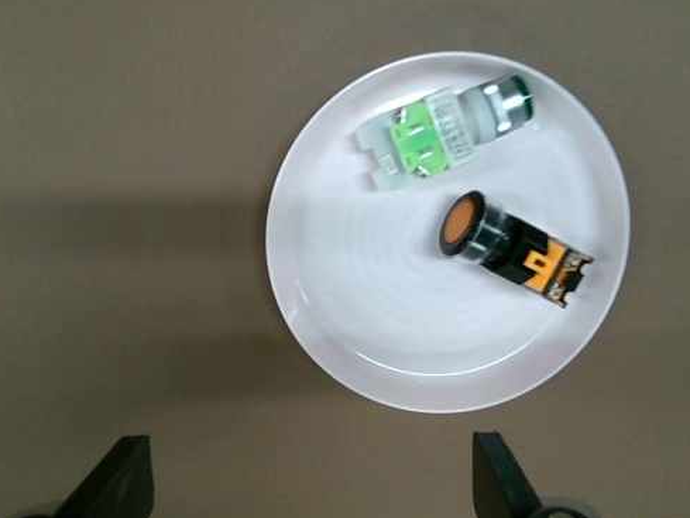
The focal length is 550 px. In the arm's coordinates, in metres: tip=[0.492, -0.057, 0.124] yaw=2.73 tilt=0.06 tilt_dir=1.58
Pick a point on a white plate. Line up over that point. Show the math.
White plate: at (411, 326)
Where the gripper would land: (318, 316)
Error right in the image ≈ 0.051 m
Error up in the image ≈ -0.008 m
Image right, in the arm's axes = (cos(yaw), sin(yaw)) = (cos(2.73), sin(2.73)) = (-0.916, 0.400)
Image up, in the arm's axes = (-sin(yaw), cos(yaw)) = (-0.400, -0.916)
Move = error right · image right + error up · image up = 0.051 · (-0.916, 0.400) + (-0.008) · (-0.400, -0.916) = (-0.044, 0.028) m
Goal = tip + move = (0.492, -0.057) + (-0.044, 0.028) = (0.448, -0.029) m
Distance to move = √((-0.044)² + 0.028²) = 0.052 m
Already lined up (within 0.02 m)? 0.052 ≥ 0.02, so no
